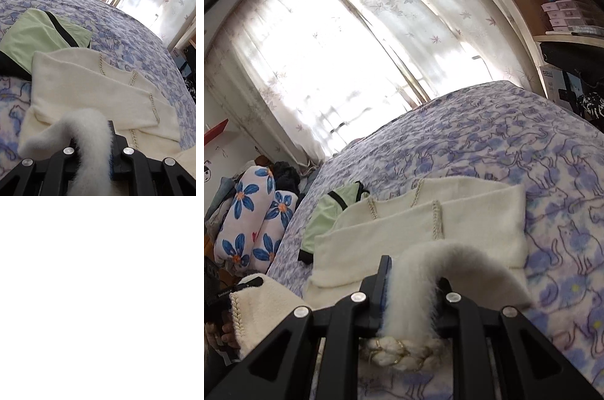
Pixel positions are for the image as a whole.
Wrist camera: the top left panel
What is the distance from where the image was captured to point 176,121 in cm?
51.7

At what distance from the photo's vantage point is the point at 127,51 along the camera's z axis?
25.28 inches

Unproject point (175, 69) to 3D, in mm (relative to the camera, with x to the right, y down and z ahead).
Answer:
(568, -201, 853)

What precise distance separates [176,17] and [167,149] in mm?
1268

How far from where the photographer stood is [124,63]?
22.42 inches

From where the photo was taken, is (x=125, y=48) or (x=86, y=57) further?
(x=125, y=48)

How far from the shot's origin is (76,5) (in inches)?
26.70

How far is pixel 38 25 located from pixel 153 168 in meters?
0.455

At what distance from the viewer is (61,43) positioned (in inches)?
16.30

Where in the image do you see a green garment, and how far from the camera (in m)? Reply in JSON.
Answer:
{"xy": [35, 35], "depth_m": 0.345}

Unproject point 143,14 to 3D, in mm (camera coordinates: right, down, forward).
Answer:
(482, -856, 1147)

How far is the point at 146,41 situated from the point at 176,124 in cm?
64.7

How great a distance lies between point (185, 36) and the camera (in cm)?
119.3

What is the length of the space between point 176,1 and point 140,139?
136.4cm

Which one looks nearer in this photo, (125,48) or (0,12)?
(0,12)

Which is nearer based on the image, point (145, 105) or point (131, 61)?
point (145, 105)

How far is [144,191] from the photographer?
0.161 feet

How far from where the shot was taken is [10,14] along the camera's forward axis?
395 mm
